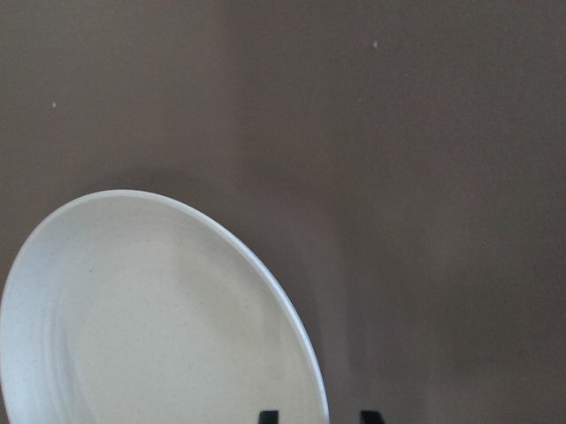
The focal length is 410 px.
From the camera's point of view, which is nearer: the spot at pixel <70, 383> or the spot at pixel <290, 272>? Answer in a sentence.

That would be the spot at pixel <290, 272>.

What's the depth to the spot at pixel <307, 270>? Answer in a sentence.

The camera is 184 mm from the spot at pixel <307, 270>.

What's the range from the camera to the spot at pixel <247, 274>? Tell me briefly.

About 188 mm from the camera.

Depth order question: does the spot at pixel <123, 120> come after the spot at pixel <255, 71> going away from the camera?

Yes

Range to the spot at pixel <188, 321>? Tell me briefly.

Somewhere near 207 mm.

